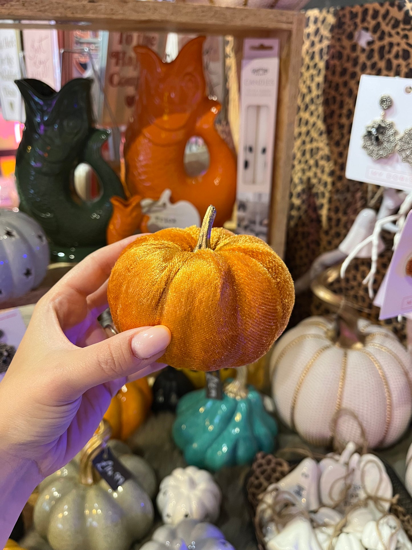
does the green ceramic fish jug @ (x=58, y=163) exceed 10 inches in distance from the camera
Yes
The white ceramic pumpkin @ (x=189, y=496) is how far from the camera?
About 25.4 inches
What depth would a depth sensor at the camera report for the teal ceramic pumpkin @ (x=224, y=427)?
About 28.4 inches
Tell me if the orange ceramic fish jug @ (x=168, y=141) is beyond 50 inches from the camera.
No
Not the pixel distance, the real one: how far is the orange ceramic fish jug @ (x=168, y=141) from the teal ceramic pumpkin @ (x=224, y=427)?
About 14.0 inches
